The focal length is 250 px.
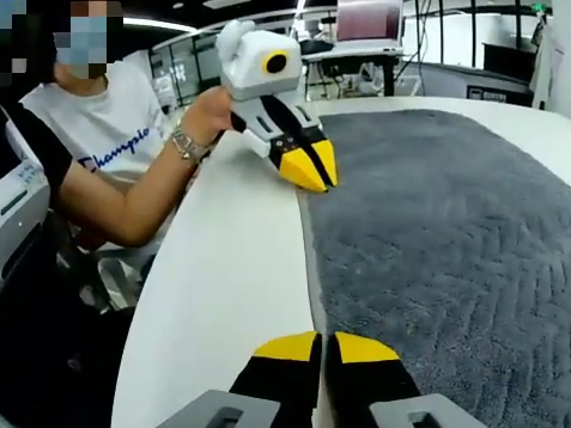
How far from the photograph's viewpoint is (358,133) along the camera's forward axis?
331 millimetres

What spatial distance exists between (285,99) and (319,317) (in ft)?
0.734

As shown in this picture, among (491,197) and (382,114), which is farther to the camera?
(382,114)

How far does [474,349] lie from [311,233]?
13.4cm

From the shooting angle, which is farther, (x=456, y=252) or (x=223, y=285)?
(x=223, y=285)

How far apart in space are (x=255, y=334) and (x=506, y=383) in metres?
0.135

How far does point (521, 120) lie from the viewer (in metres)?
0.381

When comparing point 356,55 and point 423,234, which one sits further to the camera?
point 356,55

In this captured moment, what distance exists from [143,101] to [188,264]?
546 mm

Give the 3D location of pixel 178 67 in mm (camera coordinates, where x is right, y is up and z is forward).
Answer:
(-2855, 3717, 5330)

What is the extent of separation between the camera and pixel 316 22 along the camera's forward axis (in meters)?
5.083

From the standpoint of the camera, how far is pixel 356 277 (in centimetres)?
14.1

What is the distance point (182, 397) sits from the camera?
0.101 m

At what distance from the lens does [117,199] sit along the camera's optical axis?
13.76 inches

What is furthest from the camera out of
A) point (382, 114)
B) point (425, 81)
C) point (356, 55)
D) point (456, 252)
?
point (425, 81)

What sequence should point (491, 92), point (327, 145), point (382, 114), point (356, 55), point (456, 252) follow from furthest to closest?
point (491, 92), point (356, 55), point (382, 114), point (327, 145), point (456, 252)

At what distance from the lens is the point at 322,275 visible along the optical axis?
150 millimetres

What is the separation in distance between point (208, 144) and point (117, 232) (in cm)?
21.0

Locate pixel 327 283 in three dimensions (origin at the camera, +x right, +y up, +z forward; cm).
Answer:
(2.4, -4.1, 14.4)

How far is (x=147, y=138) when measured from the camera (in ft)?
1.737

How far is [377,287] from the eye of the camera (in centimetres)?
13.1

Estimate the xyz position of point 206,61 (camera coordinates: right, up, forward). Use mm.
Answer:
(-2113, 3813, 5367)

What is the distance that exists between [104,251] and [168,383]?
0.603m
